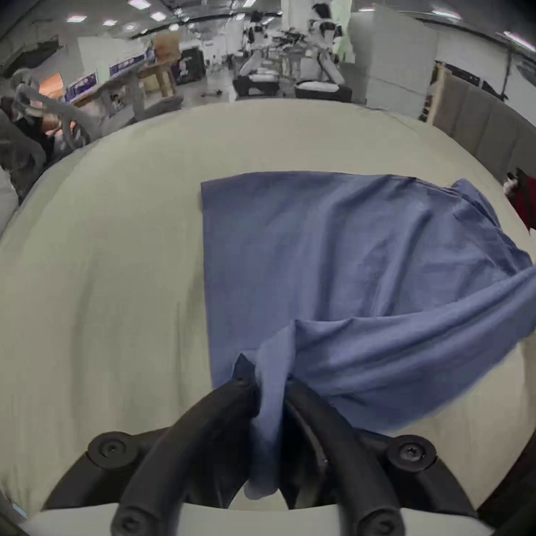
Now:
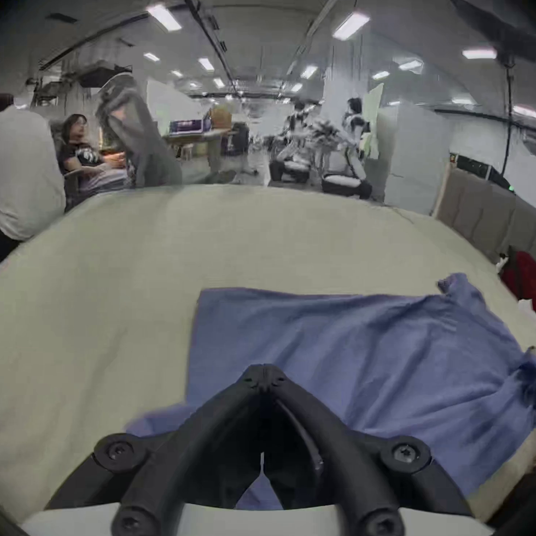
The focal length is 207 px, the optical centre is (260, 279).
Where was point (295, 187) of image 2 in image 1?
[265, 97]
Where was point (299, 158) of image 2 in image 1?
[264, 69]
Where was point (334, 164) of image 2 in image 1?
[306, 71]
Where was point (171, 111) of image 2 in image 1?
[109, 59]
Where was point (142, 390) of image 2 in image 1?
[125, 416]
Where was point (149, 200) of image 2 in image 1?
[97, 156]
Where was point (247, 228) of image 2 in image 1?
[210, 154]
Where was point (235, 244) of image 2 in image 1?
[197, 178]
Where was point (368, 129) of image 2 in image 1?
[340, 33]
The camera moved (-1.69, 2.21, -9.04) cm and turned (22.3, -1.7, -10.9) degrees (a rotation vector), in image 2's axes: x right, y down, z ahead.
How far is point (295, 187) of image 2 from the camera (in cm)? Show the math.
Match in image 1: (265, 97)
Lens distortion: too large to triangulate
Depth by eye ≈ 312.8 cm
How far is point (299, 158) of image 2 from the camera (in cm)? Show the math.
Match in image 1: (264, 69)
Lens distortion: too large to triangulate
Depth by eye ≈ 330.0 cm
